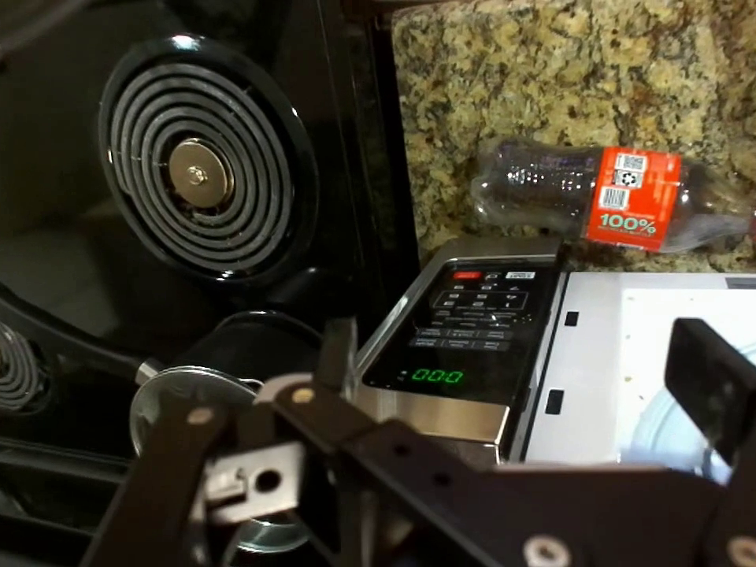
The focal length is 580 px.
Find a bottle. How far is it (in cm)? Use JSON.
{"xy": [643, 199], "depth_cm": 39.5}
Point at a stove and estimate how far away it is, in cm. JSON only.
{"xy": [150, 190], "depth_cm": 54.5}
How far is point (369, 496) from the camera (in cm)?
9.2
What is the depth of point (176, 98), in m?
0.492
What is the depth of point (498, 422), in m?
0.261
